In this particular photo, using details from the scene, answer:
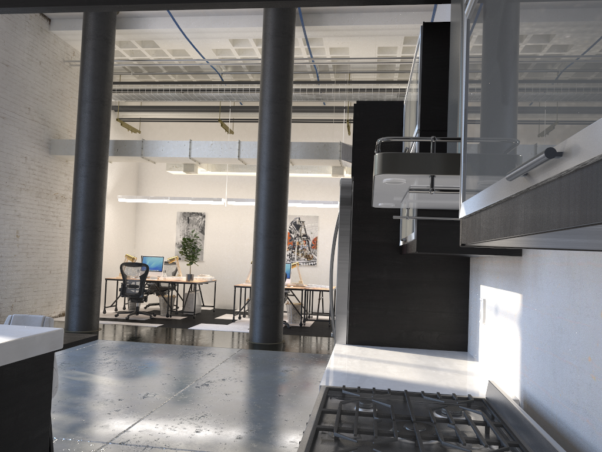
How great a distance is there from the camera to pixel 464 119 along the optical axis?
0.91m

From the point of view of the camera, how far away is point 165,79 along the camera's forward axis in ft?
38.7

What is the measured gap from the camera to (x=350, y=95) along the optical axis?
34.3 ft

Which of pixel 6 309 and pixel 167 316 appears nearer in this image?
pixel 6 309

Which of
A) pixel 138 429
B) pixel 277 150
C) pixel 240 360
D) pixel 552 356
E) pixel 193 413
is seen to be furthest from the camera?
pixel 277 150

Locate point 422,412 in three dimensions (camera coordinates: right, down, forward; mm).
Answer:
(387, 566, 1652)

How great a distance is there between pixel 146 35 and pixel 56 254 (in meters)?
4.38

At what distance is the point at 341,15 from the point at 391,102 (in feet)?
21.7

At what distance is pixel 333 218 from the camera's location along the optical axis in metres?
12.4

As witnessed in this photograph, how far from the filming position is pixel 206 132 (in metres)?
13.0

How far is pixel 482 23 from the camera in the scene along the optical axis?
793mm

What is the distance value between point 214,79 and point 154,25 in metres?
2.58

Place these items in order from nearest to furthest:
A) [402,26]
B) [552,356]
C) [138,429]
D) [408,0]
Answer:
[552,356] < [408,0] < [138,429] < [402,26]

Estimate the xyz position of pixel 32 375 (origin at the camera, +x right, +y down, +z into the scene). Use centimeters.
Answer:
(-118, 62, 229)

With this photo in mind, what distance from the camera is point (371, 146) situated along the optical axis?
278 centimetres

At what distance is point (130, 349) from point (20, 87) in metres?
4.88

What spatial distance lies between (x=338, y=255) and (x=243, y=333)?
21.0 feet

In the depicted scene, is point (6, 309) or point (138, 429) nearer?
point (138, 429)

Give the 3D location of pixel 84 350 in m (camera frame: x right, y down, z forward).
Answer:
(-2.84, 1.53, 6.84)

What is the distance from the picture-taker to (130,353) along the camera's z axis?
22.2 feet

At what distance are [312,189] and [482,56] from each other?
1178 cm

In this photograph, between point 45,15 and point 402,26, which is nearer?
point 402,26

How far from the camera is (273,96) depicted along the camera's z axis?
8.11 metres
